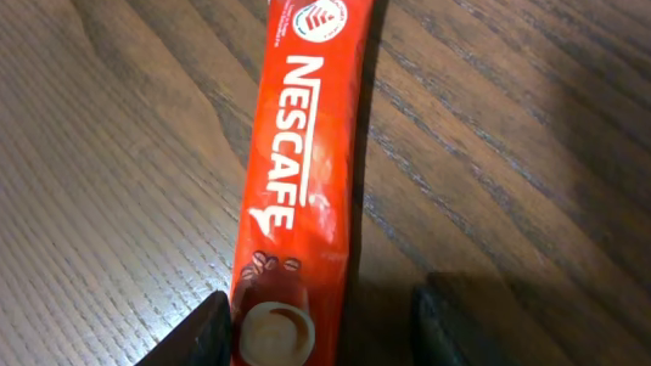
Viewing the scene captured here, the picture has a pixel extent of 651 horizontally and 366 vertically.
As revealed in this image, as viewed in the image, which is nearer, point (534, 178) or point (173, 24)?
point (534, 178)

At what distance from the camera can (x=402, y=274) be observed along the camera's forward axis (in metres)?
0.101

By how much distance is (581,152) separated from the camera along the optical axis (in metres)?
0.100

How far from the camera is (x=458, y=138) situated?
105mm

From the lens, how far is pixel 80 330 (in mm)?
114

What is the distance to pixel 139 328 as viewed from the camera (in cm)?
11.1

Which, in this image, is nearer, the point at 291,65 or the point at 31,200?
the point at 291,65

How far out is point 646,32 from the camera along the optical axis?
10.2 centimetres

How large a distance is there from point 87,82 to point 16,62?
0.033 metres

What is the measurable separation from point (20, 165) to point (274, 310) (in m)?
0.105

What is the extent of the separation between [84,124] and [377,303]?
10.9 cm

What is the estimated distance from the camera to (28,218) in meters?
0.125

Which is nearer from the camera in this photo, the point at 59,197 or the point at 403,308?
the point at 403,308

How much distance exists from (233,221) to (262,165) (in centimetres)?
2.1

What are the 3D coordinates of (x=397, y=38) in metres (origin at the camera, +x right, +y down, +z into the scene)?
(0.021, -0.042, 0.114)

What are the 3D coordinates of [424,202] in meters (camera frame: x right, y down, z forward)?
(0.026, 0.005, 0.104)

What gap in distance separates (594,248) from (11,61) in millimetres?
193

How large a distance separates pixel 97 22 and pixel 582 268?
16.5 centimetres

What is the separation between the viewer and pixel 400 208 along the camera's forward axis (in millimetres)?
104

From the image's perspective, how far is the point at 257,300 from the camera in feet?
0.310

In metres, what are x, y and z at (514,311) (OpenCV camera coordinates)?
(0.045, 0.031, 0.095)
